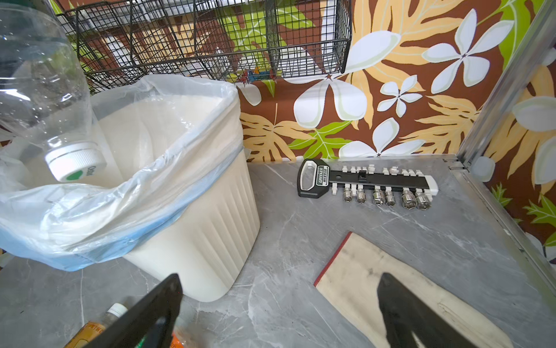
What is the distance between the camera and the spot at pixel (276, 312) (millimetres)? I'd estimate 335 millimetres.
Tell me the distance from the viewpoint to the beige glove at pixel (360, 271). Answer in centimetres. The beige glove at pixel (360, 271) sits about 35 centimetres away.
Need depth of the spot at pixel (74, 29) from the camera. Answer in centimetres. About 42 centimetres.
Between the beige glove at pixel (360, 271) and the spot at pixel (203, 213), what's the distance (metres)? Best guess: 0.29 metres.
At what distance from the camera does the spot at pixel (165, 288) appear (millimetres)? Estimated at 86 millimetres.
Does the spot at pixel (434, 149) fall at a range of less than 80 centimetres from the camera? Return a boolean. true
